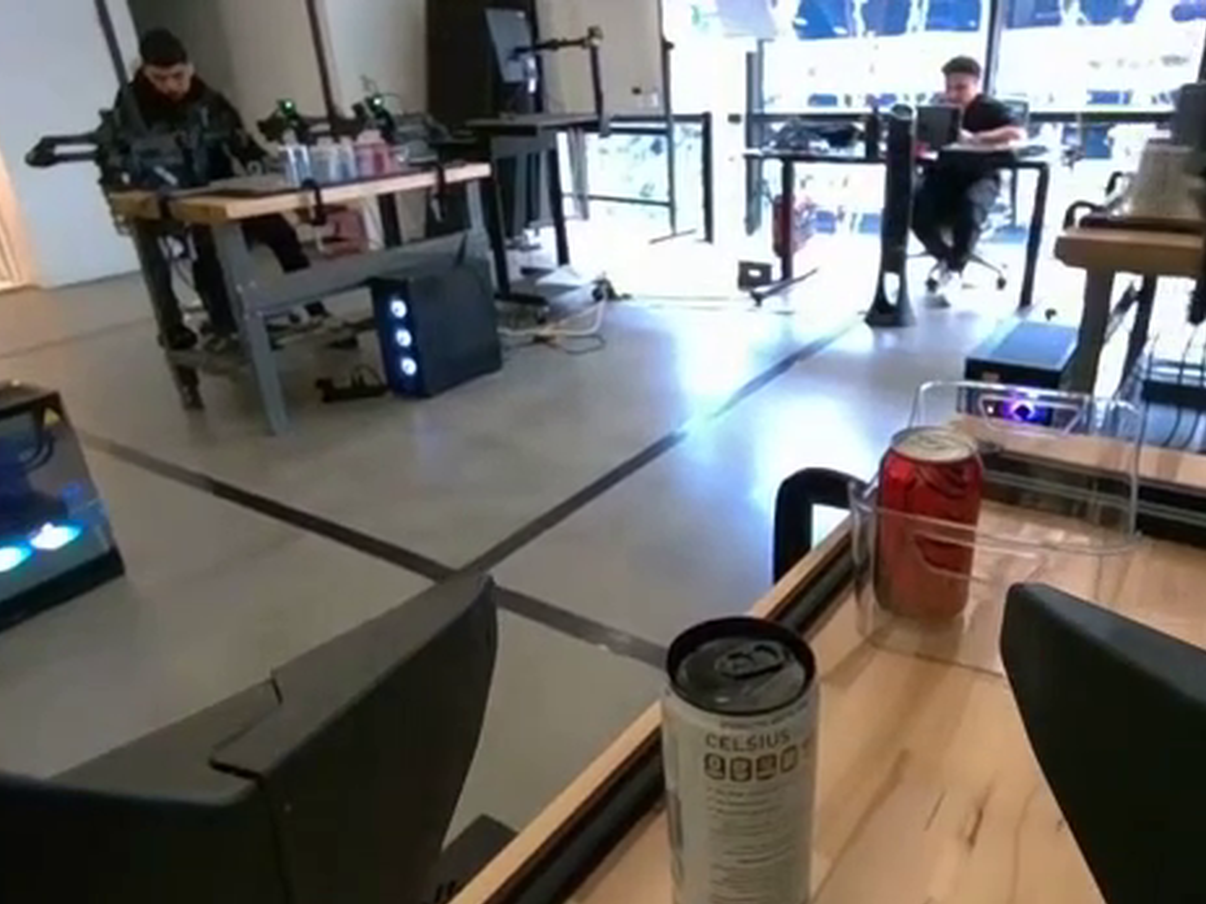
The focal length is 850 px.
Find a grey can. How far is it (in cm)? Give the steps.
Position in the image: (739, 775)
Endpoints: (664, 775), (814, 775)
Span in pixels = 814 - 664 = 150 px
Physical span: about 5.4 cm
Distance = focal length * physical span / span in pixels = 850 * 5.4 / 150 = 30.6 cm
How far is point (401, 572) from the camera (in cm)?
222.1
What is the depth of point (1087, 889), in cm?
38.6
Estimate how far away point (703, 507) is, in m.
2.508
